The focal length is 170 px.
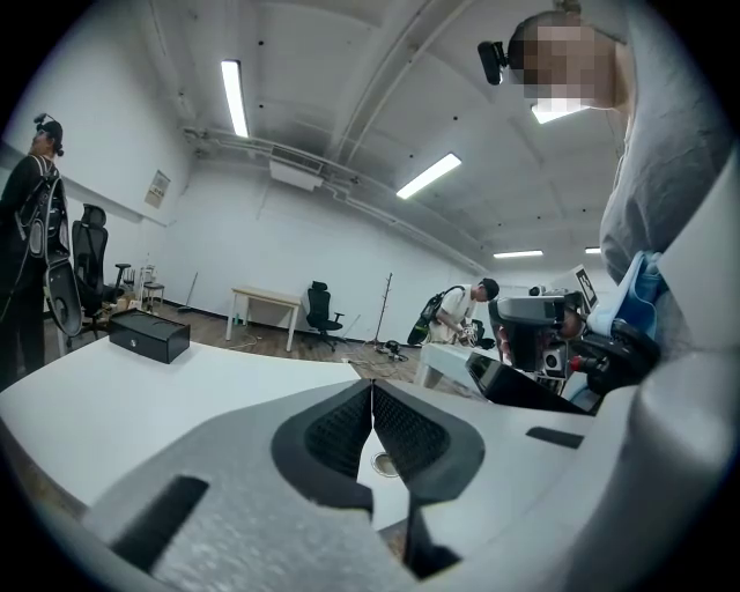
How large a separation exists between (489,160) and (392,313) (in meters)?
3.70

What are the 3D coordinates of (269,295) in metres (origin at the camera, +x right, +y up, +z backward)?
(-1.558, -0.009, -2.477)

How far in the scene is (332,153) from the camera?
2.59m

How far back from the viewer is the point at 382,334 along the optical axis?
4.12m

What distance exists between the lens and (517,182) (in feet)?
7.57

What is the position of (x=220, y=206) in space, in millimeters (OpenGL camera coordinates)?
(-2874, 1691, -2502)

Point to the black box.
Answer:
[147,335]

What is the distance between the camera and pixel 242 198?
267.9cm

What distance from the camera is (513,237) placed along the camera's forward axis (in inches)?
162.26

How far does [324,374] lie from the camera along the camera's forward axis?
1.954 ft

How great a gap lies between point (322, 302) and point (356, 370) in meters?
1.45

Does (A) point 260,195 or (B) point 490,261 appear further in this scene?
(B) point 490,261

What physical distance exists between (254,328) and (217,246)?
171.1 centimetres

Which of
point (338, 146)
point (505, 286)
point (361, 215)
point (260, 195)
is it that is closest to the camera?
point (338, 146)

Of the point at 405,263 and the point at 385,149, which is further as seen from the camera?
the point at 405,263

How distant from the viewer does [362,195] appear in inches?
138.77

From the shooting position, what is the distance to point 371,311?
3.98 m

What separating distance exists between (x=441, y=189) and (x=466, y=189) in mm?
540
